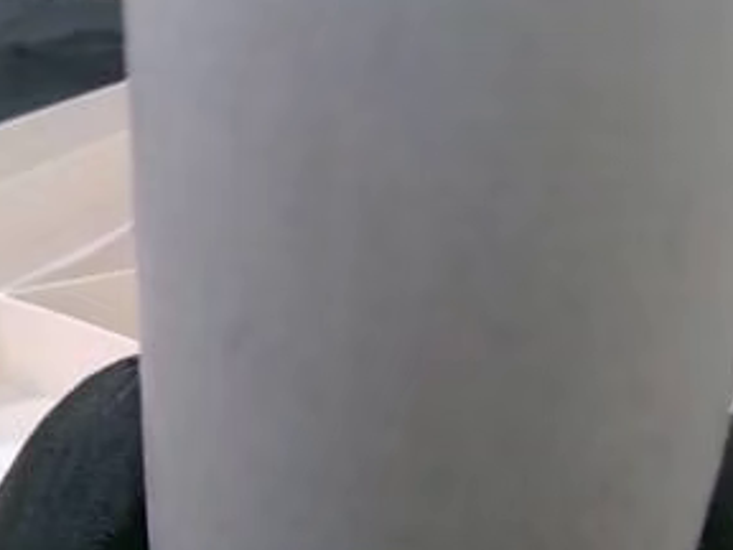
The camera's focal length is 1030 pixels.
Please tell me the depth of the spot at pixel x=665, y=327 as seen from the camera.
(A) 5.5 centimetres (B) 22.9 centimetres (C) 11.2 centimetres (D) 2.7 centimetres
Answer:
(A)
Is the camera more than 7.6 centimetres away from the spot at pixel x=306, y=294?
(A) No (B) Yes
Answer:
(A)
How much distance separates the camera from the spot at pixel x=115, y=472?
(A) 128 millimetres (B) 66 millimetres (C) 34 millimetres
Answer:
(B)
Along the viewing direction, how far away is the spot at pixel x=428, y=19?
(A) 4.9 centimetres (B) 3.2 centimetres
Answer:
(A)
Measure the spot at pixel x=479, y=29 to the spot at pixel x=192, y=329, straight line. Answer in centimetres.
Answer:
2.2 centimetres
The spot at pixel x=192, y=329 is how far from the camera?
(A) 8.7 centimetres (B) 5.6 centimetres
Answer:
(B)
